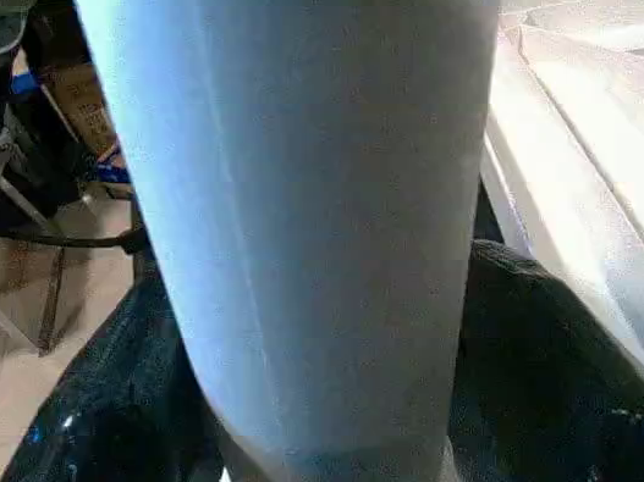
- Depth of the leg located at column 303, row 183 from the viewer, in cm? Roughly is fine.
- 5 centimeters
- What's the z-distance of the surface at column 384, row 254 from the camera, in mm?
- 55 millimeters
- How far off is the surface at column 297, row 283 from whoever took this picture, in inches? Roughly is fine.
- 2 inches
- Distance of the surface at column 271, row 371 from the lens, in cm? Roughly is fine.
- 6 centimeters
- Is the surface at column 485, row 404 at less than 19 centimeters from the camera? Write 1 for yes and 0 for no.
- 1
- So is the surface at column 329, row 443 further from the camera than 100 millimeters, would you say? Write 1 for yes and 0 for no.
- 0
